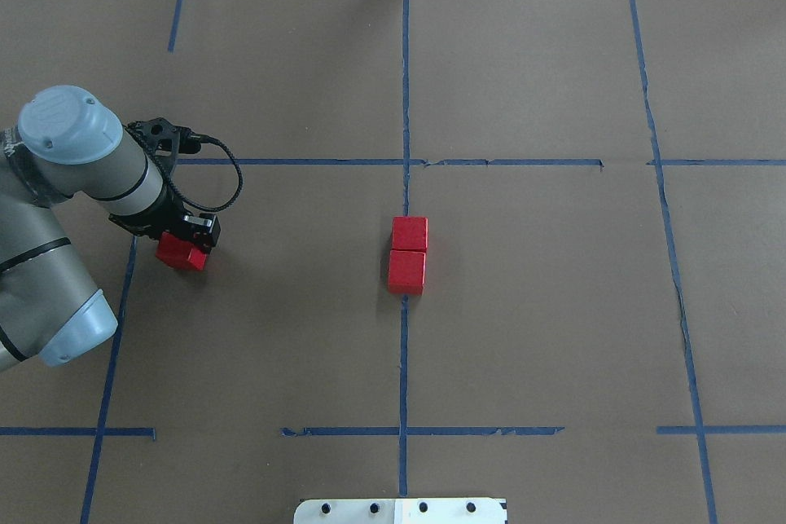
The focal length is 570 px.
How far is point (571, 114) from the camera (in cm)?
93.3
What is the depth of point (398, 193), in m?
0.880
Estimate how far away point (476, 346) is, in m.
0.795
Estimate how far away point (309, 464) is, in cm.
74.1
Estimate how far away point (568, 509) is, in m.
0.725
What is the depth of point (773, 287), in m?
0.828
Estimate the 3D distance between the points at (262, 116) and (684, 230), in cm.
68.4
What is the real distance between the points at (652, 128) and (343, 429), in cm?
66.7
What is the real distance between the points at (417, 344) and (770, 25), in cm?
82.6
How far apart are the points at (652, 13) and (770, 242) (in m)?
0.444
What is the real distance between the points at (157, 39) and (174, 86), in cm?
10.7
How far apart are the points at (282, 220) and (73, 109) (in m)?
0.367
